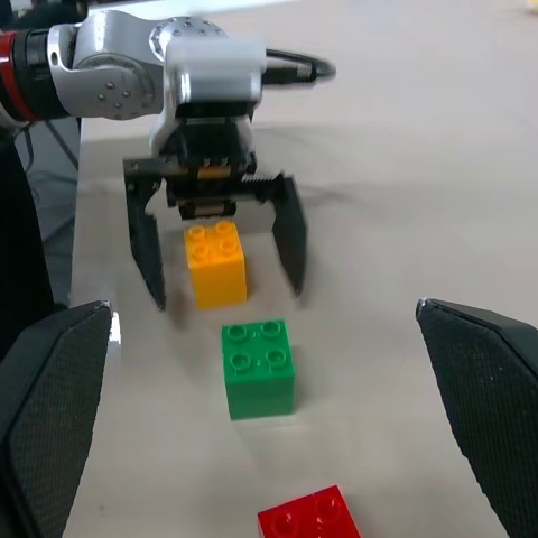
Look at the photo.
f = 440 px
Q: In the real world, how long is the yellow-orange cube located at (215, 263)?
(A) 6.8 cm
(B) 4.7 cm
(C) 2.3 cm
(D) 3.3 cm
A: B
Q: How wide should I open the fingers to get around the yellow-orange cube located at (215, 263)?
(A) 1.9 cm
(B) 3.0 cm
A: B
